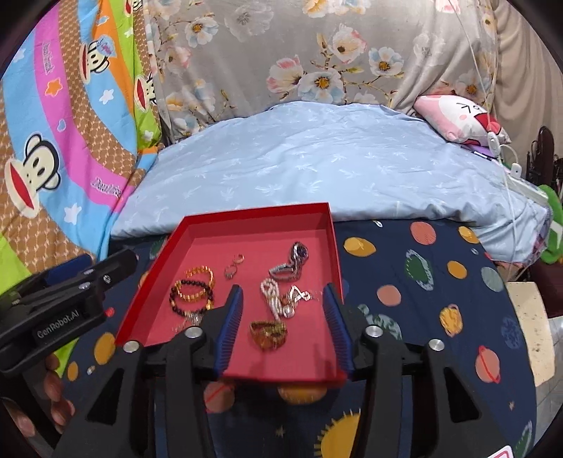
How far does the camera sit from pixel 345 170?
429 mm

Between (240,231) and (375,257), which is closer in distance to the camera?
(375,257)

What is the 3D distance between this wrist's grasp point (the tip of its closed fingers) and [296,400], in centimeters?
11.9

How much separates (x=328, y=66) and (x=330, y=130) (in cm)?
40.3

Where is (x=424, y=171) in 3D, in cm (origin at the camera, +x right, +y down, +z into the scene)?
(32.1, -14.9, 40.1)

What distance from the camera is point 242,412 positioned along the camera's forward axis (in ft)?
0.509

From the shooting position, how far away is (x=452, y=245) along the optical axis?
272 millimetres

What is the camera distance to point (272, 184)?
41.2 cm

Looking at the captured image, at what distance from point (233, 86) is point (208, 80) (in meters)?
0.135

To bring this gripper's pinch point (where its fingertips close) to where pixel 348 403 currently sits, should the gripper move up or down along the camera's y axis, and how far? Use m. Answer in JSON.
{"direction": "down", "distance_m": 0.114}

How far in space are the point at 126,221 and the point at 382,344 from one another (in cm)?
51.6

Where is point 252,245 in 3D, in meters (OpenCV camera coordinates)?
(-0.047, 0.012, 0.337)

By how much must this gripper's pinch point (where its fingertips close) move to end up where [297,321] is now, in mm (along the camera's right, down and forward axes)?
(15, 57, 100)

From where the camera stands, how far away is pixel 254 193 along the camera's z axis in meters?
0.394

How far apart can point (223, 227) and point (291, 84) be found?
2.815 feet

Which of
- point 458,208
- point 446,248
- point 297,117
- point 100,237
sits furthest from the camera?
point 297,117

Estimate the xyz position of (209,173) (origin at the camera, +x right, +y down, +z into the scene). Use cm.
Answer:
(-18.3, -15.8, 50.8)

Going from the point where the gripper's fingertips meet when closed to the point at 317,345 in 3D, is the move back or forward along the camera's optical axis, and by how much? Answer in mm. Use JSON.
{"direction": "forward", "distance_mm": 74}

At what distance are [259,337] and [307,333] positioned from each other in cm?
5.1

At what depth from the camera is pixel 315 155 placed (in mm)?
511

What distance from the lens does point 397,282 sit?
243 millimetres

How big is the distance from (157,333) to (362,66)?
3.742 ft

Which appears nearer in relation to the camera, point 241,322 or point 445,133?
point 241,322

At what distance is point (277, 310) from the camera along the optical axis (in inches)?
9.06

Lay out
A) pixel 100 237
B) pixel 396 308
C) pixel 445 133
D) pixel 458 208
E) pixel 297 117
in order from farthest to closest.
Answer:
pixel 297 117
pixel 445 133
pixel 100 237
pixel 458 208
pixel 396 308

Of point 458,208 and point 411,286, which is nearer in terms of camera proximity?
point 411,286

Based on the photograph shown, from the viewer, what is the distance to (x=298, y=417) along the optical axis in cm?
14.7
